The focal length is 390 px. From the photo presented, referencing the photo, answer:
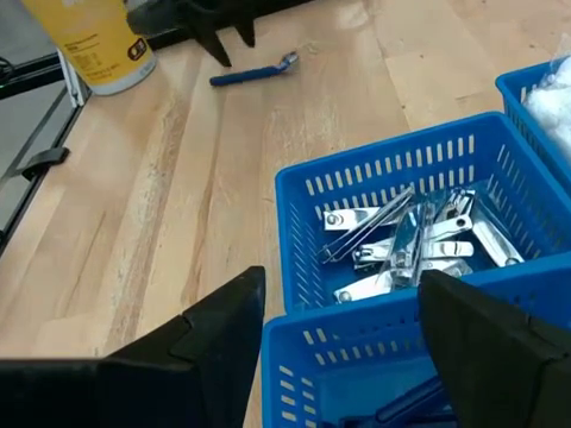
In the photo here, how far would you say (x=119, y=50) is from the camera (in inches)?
20.62

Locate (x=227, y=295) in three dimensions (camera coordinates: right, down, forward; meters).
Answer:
(-0.013, 0.018, 0.085)

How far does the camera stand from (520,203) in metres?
0.225

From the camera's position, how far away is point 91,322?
0.999 ft

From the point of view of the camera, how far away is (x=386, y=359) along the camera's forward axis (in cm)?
21.2

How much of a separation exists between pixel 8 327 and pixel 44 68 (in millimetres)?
510

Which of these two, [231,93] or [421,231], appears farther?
[231,93]

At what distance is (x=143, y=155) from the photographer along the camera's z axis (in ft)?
1.425

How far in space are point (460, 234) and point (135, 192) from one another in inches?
12.13

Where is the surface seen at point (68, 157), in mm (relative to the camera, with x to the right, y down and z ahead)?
(-267, -70, 483)

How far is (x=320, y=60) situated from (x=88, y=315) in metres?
0.358

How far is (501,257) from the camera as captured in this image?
0.219 meters

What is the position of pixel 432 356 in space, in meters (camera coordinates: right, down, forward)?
(0.036, 0.035, 0.093)

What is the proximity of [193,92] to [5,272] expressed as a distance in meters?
0.285

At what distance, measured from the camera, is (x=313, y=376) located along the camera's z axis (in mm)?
215

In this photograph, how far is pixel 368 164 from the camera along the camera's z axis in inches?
10.33

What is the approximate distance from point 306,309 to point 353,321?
0.031 metres

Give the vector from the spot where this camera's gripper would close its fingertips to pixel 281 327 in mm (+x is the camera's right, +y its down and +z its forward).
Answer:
(-17, 37, 81)

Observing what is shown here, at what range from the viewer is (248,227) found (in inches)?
12.52

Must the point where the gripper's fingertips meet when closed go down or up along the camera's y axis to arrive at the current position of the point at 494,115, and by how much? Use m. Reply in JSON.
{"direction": "up", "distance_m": 0.081}

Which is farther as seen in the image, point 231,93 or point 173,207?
point 231,93

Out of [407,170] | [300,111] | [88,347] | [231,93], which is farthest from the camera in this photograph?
[231,93]

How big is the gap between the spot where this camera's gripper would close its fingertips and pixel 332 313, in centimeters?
8.2

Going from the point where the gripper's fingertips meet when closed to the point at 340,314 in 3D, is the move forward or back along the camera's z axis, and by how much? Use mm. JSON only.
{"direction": "forward", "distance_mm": 76}

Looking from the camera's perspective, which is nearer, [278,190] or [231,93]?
[278,190]

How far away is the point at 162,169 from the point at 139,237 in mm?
88

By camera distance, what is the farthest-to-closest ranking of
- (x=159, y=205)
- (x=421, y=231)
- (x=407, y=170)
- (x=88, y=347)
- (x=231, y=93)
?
(x=231, y=93)
(x=159, y=205)
(x=88, y=347)
(x=407, y=170)
(x=421, y=231)
